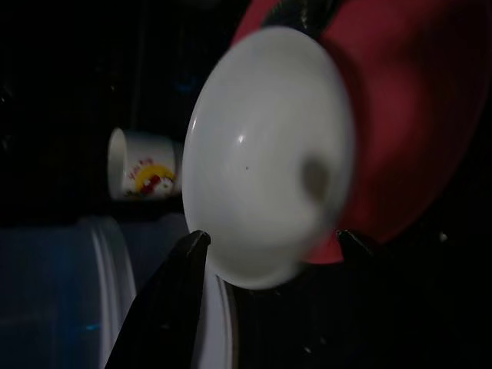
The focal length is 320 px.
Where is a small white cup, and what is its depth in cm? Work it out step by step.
Location: (144, 161)
Edge pixels: (143, 199), (146, 134)
Apparent size = sqrt((146 - 143)^2 + (199 - 134)^2) = 65 px
True size: about 7.5 cm
Distance = focal length * true size / apparent size = 320 * 7.5 / 65 = 36.9 cm
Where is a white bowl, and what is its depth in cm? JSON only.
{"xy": [272, 115], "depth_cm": 22.7}
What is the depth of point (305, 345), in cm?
24.2
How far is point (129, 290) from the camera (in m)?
0.257
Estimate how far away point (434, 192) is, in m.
0.156
